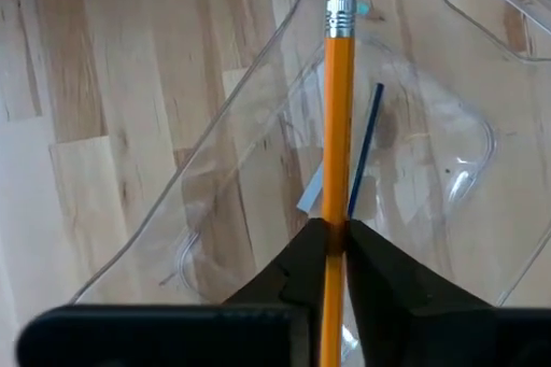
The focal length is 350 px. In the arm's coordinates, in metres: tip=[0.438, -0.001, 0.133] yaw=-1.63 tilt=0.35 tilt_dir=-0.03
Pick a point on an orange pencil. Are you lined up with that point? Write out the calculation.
Orange pencil: pixel (337, 120)
Spot straight below the gripper: (326, 203)
Gap right in the image ≈ -0.003 m
Gap up in the image ≈ 0.034 m
Image right, in the arm's axes = (cos(yaw), sin(yaw)) = (cos(-1.63), sin(-1.63)) = (-0.059, -0.998)
Image up, in the arm's axes = (-sin(yaw), cos(yaw)) = (0.998, -0.059)
Move = gap right · image right + gap up · image up = -0.003 · (-0.059, -0.998) + 0.034 · (0.998, -0.059) = (0.034, 0.001) m
New position = tip + move = (0.438, -0.001) + (0.034, 0.001) = (0.472, 0.000) m
Length of the move = √(0.034² + 0.001²) = 0.034 m
Lined up (within 0.02 m)? 0.034 ≥ 0.02, so no
